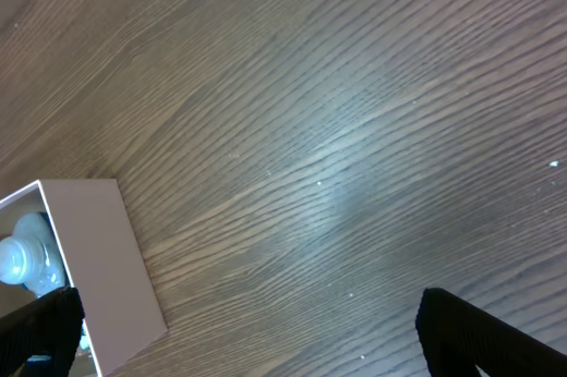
Input: Question for the scene: gripper goes 3 inches ahead in its facing direction — is the bottle still beyond it?
Output: yes
Input: what's the side-to-side gap from the fingers to the bottle
Output: left 7.6 inches
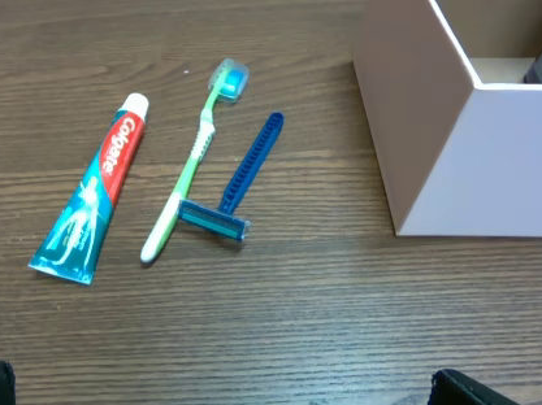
Input: Question for the scene: gripper goes 4 inches ahead in its facing direction — is the blue razor still beyond it?
Output: yes
Input: what's the side-to-side gap from the fingers to the blue razor
Output: left 0.2 inches
